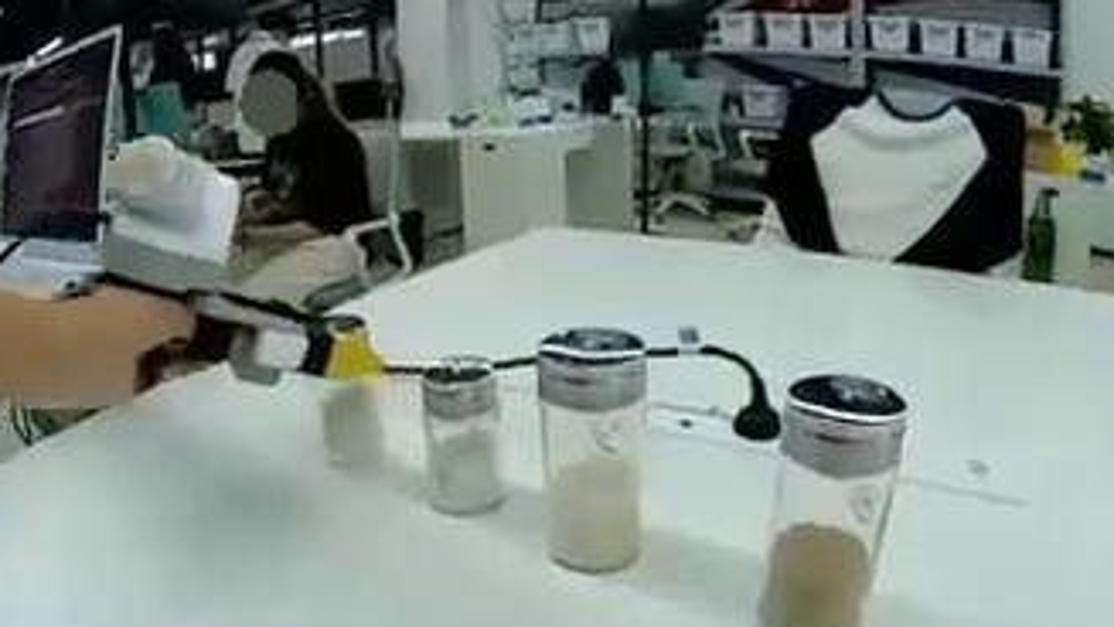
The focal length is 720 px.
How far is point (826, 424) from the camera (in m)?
0.278
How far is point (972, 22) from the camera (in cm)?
383.7
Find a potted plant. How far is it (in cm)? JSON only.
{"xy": [1088, 120], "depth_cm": 224.1}
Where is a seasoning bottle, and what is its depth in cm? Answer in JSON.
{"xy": [587, 366], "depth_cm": 34.2}
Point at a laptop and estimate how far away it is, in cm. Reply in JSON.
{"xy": [59, 144], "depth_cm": 64.4}
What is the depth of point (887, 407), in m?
0.279
